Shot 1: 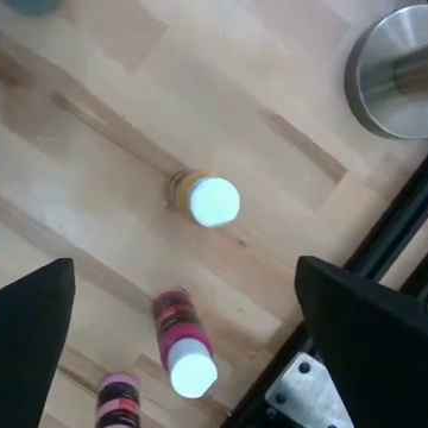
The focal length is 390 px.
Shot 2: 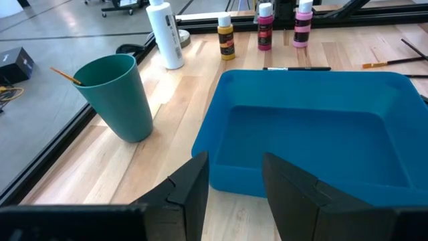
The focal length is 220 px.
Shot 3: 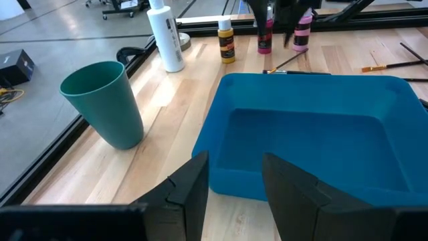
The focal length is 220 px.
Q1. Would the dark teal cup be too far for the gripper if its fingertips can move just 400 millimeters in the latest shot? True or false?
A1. false

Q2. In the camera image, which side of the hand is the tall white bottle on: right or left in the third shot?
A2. left

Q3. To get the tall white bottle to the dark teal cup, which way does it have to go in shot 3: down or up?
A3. down

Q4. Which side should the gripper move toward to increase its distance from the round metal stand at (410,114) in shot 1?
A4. left

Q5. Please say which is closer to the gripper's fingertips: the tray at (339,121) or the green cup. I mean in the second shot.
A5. the green cup

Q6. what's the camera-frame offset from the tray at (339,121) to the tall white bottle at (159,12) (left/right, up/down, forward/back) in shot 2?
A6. left: 301 millimeters, up: 216 millimeters, forward: 95 millimeters

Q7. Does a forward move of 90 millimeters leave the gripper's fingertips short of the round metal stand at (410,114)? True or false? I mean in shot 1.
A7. true

